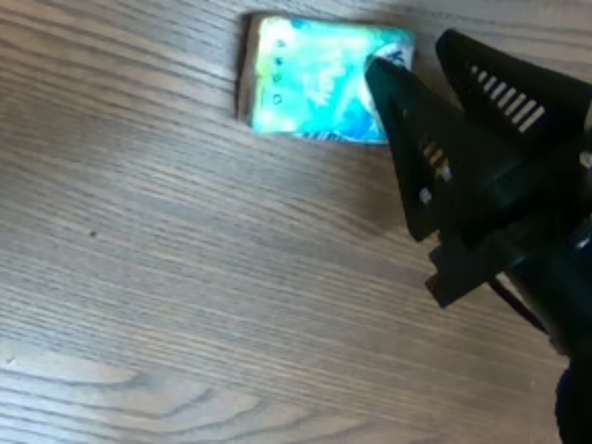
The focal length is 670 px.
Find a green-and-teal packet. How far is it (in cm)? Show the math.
Pixel: (305, 95)
Opposite edges: (320, 139), (332, 22)
Apparent size = sqrt((332 - 320)^2 + (139 - 22)^2) = 118 px
Real size ≈ 5.3 cm
Depth = focal length * real size / apparent size = 670 * 5.3 / 118 = 30.1 cm
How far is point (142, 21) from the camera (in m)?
0.308
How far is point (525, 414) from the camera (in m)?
0.392
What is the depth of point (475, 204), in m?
0.240
